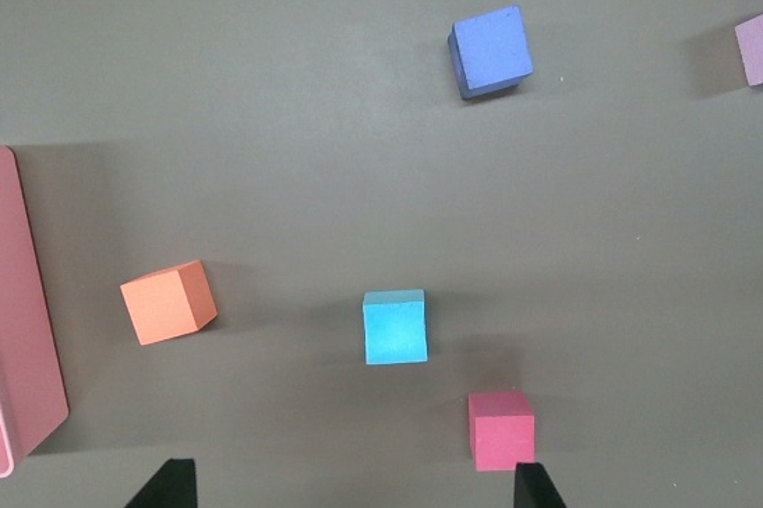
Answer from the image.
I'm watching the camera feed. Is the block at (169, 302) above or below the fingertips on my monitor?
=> Above
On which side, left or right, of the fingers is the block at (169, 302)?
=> Left
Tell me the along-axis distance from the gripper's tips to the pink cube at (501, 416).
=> 13.9 inches
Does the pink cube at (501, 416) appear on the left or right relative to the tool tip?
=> Right
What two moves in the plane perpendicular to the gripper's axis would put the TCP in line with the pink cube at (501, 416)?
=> Right by 4.6 inches, then down by 4.4 inches
